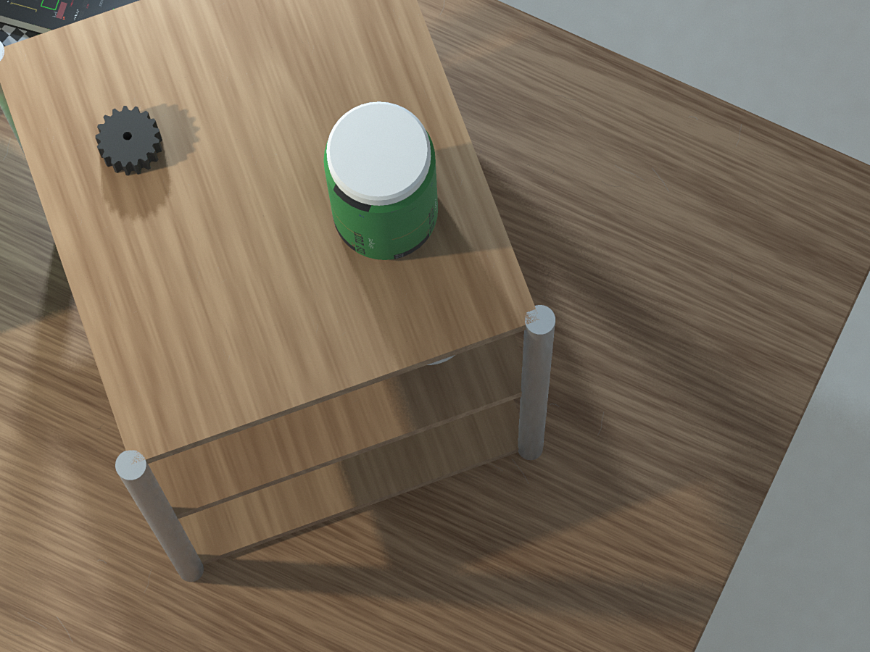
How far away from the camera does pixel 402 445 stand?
2294 mm

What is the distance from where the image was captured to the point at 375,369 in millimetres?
1907

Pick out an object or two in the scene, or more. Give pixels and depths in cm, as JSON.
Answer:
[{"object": "gear", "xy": [129, 140], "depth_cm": 193.1}]

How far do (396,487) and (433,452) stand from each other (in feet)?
0.14

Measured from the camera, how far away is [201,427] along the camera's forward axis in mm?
1899

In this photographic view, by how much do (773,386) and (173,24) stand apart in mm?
632

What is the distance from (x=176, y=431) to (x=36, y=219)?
1.698 ft

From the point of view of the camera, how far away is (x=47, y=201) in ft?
6.37

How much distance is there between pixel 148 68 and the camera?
1966 mm

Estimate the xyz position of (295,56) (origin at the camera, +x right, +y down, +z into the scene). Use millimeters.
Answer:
(-98, -189, 1966)

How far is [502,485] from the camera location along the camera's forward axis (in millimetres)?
2298

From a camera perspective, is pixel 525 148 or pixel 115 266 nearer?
pixel 115 266

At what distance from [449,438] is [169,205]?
0.44 metres

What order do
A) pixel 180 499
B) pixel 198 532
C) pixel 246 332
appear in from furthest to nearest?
pixel 198 532
pixel 180 499
pixel 246 332

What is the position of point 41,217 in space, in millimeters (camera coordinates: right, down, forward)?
(-331, -91, 2363)

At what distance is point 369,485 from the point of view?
2285 mm

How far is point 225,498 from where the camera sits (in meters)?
2.09

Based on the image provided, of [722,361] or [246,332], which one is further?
[722,361]
